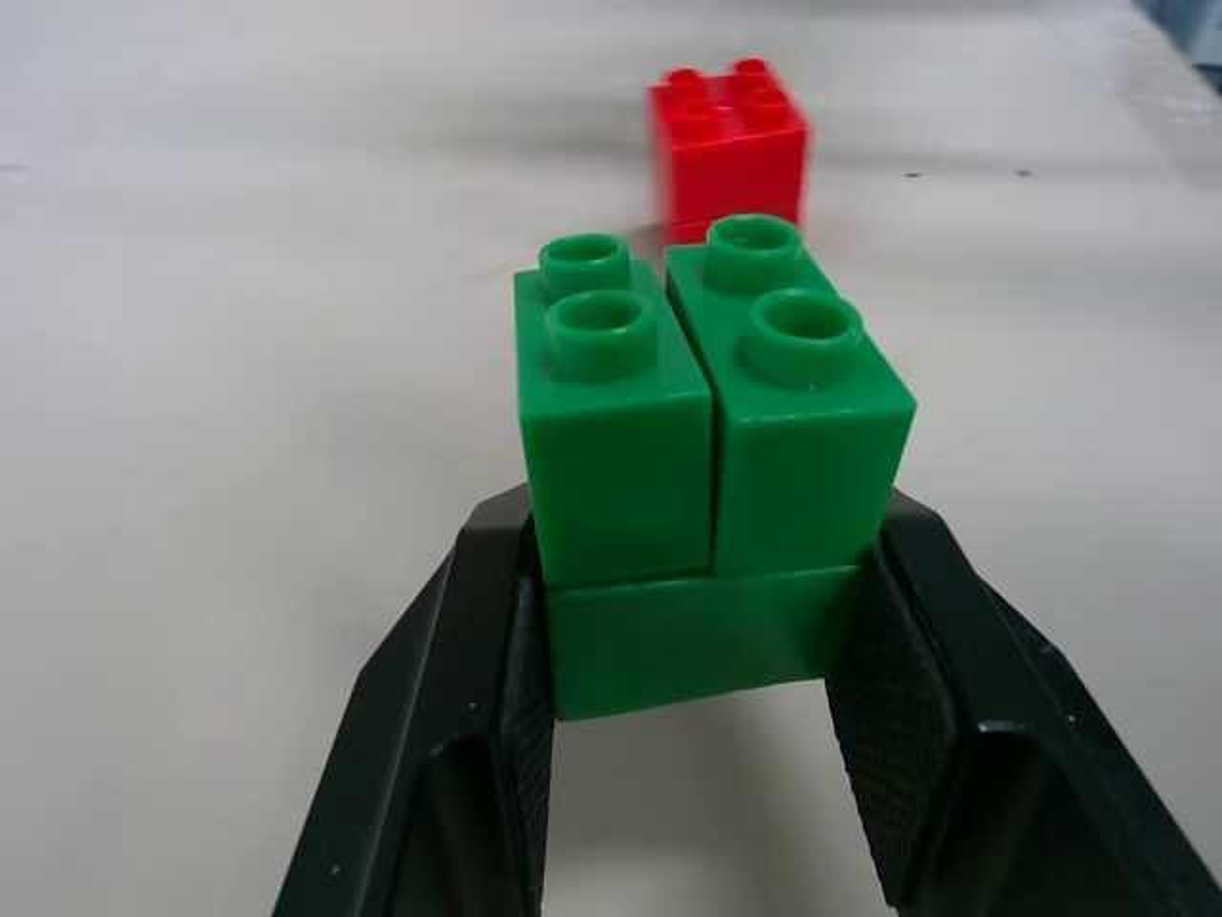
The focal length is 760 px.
Q1. Not the length, the width: how wide is the green cube at (x=613, y=390)?
A1. Around 17 mm, I'd say.

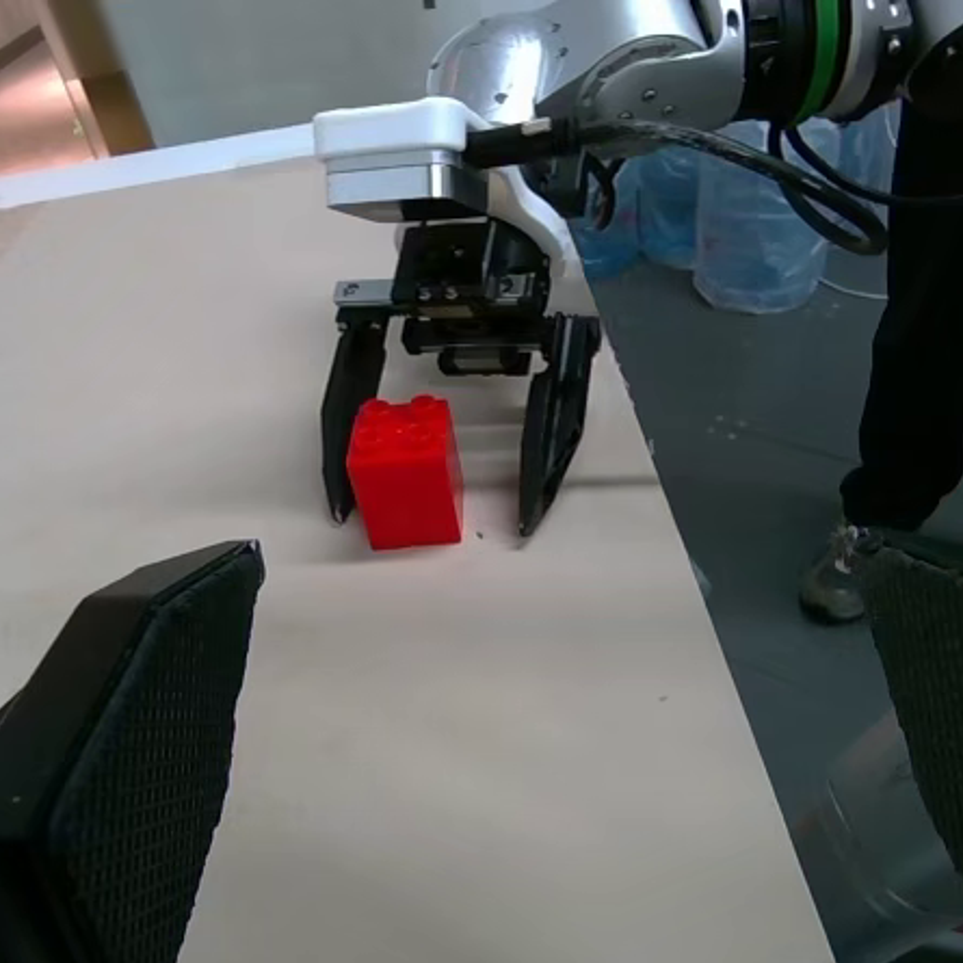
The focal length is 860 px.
Q2. Not the length, the width: how wide is the red cube?
A2. Around 34 mm, I'd say.

